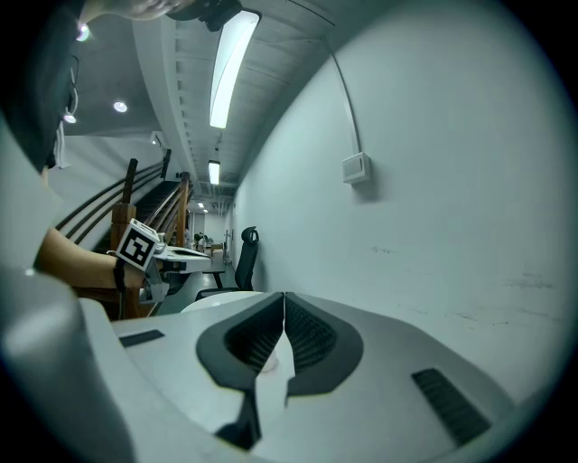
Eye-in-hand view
> How much further from the lens than point (x=381, y=286) is point (x=204, y=225)?
~130.6 in
> How much further from the lens than point (x=352, y=132) is point (x=275, y=241)?
~24.3 in
> How much further from the lens than point (x=305, y=214) is point (x=265, y=115)?
~28.1 in
> At what distance from the camera does point (x=318, y=165) appear?
~24.2 in
